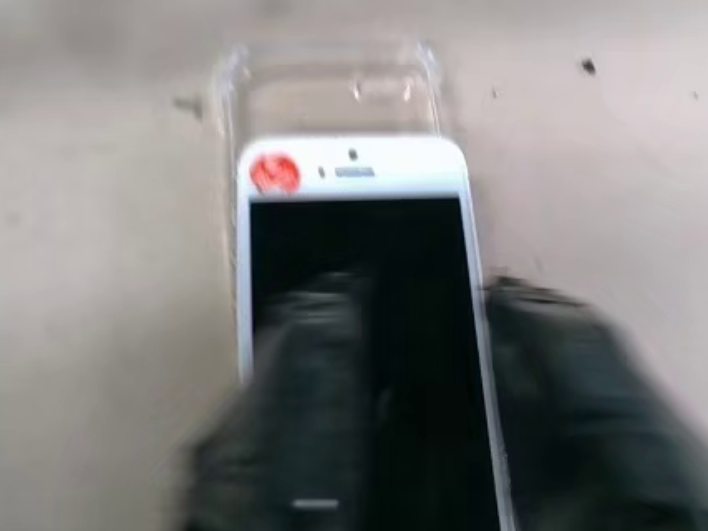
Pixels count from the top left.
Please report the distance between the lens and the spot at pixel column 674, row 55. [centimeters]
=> Close to 19.1 cm.
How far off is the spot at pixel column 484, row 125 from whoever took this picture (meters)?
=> Roughly 0.178 m from the viewpoint.
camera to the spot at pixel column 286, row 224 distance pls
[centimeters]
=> Roughly 15.1 cm from the viewpoint.
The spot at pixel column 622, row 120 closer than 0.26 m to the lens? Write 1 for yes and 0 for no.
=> 1
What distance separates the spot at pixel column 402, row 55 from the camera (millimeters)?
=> It's roughly 183 mm from the lens.
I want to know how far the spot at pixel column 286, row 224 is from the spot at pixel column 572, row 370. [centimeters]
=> Just about 9.3 cm.
